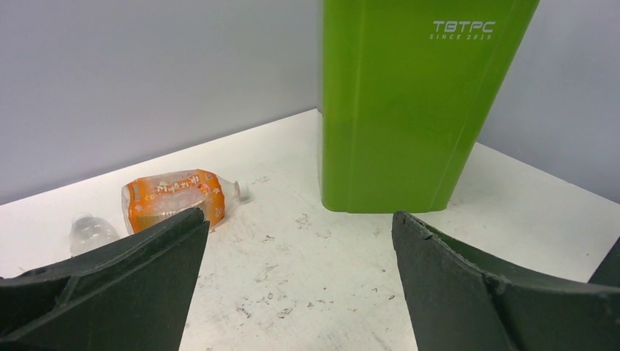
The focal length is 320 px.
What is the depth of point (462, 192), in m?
0.623
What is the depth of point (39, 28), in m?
0.488
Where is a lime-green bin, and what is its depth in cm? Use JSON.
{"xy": [416, 55], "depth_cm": 39.1}
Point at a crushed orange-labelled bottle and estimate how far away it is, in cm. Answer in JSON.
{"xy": [158, 195], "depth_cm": 49.8}
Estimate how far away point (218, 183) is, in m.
0.531
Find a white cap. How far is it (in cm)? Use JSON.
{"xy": [242, 188], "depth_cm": 56.4}
